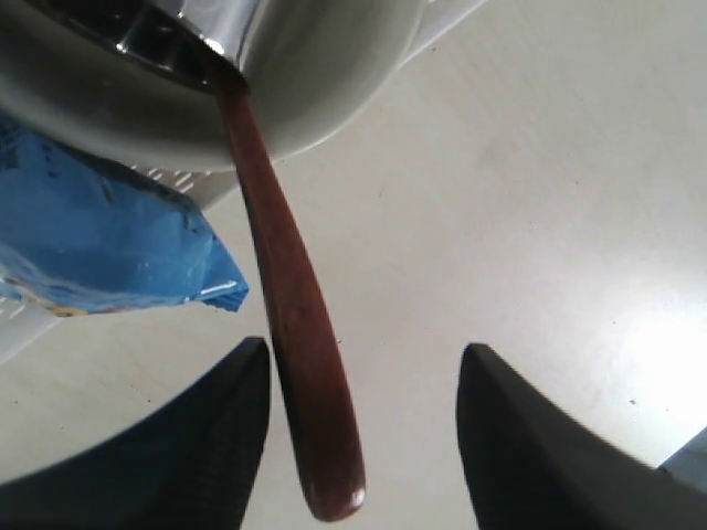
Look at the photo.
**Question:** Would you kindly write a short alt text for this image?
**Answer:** A dark reddish-brown handle sticks out over the rim of a pale, rounded container, beside a shiny blue packet on a light surface.

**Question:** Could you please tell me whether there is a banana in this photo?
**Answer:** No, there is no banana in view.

**Question:** In terms of distance to the camera, which is greater: point (x=530, y=380) or the crisp packet at (x=99, y=244)?
**Answer:** point (x=530, y=380)

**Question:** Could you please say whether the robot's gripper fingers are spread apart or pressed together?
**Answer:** The two black gripper fingers are spread apart.

